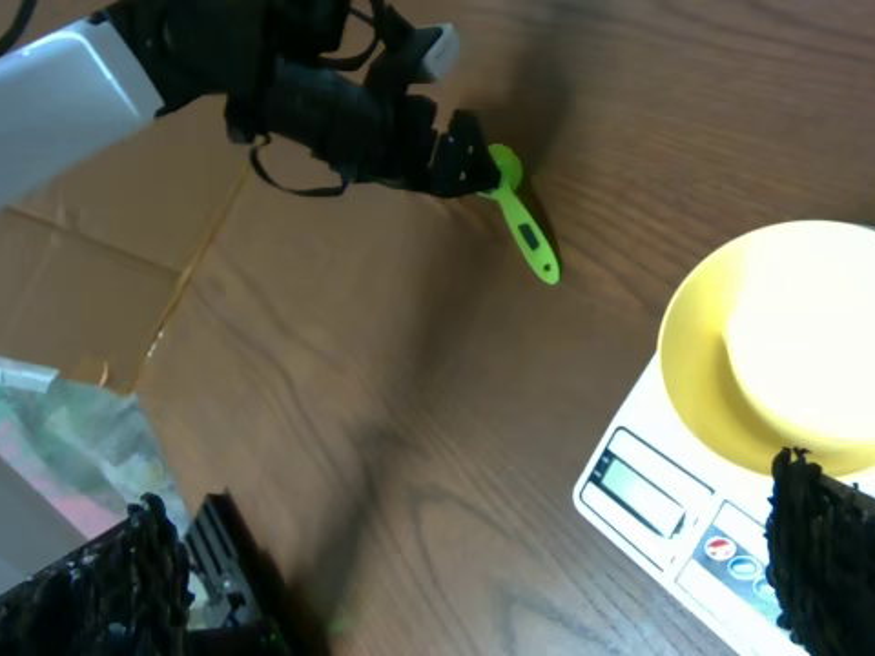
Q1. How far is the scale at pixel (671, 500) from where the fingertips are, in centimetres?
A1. 27.4

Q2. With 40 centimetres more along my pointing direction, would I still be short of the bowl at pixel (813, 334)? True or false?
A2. False.

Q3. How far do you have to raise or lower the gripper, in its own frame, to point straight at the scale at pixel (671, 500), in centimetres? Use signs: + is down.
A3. 15.6

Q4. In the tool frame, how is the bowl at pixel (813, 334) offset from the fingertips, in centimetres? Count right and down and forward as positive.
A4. [17.6, 5.3, 19.0]

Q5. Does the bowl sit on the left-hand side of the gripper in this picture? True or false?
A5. False.

